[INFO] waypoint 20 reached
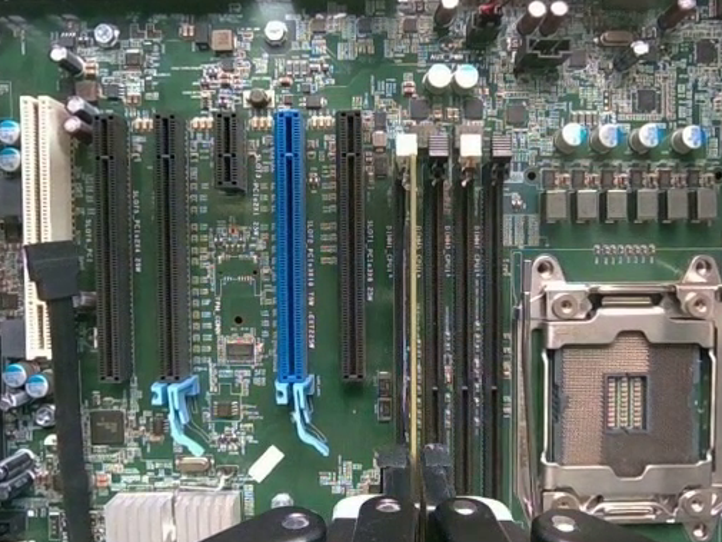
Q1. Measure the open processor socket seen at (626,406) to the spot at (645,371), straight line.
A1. 14 mm

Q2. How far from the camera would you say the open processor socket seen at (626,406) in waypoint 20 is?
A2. 193 mm

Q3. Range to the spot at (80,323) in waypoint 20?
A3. 197 mm

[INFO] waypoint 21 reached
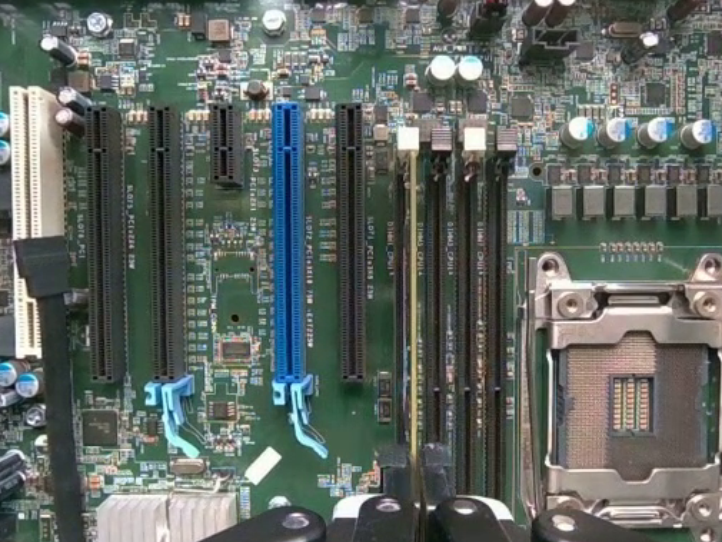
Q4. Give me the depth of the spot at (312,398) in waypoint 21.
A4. 192 mm

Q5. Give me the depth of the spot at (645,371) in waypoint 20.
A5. 192 mm

